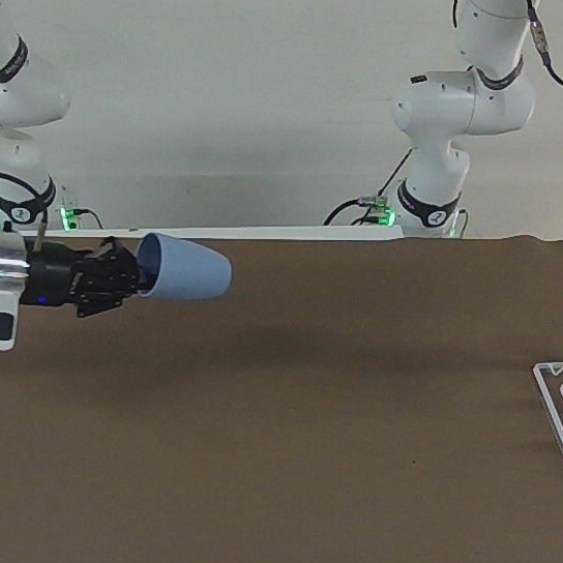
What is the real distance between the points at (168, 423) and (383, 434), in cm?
33.8
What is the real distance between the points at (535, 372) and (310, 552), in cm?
49.9
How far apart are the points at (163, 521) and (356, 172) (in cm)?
136.4
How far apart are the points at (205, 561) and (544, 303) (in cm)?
76.8
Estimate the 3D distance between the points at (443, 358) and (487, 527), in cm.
29.4
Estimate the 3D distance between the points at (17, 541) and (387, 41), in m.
1.43
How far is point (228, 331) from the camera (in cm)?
110.9
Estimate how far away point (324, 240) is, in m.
1.25
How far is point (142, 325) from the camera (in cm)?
111.1
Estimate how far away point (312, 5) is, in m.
1.50
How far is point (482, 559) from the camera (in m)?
0.88
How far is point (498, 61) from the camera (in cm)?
103.0
